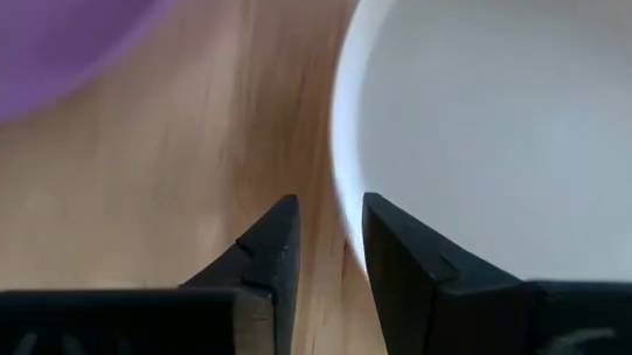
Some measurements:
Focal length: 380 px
From where the fingers are now, what move reaches the purple plate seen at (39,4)? Give all three directions. (Unit: inches)
=> left: 3.8 inches; up: 2.2 inches; forward: 1.5 inches
